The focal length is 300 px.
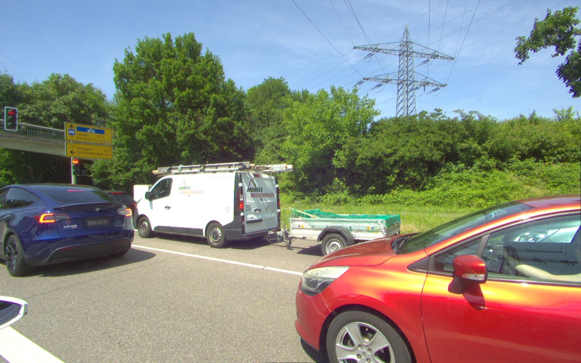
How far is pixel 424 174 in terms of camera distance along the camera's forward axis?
1716 cm

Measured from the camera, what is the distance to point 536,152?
59.7ft

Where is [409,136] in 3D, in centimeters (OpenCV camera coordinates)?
(757, -313, 1900)

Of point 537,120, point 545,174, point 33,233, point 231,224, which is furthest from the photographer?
point 537,120

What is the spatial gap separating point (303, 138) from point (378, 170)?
557cm

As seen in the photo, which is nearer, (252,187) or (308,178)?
(252,187)

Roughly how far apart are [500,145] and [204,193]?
55.5 ft

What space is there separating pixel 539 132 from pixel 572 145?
1827 mm

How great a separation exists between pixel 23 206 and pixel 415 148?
16991 millimetres

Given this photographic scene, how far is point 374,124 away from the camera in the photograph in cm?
2014

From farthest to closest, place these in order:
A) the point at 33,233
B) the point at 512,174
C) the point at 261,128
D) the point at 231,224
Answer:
the point at 261,128 > the point at 512,174 > the point at 231,224 > the point at 33,233

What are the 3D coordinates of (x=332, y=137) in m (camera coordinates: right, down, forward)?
(2.66, -3.06, 19.05)

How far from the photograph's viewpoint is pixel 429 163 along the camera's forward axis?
62.8 feet

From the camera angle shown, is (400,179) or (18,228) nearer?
(18,228)

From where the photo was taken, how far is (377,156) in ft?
56.2

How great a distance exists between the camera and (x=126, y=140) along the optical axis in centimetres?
2585

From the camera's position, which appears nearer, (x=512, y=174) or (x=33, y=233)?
(x=33, y=233)

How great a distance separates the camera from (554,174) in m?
15.3

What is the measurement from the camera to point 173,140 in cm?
2638

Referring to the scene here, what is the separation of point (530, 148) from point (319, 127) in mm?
12236

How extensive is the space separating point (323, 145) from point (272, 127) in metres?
14.8

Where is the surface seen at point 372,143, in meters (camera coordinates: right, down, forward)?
(5.29, -2.68, 19.21)

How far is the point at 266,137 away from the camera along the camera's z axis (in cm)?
2915
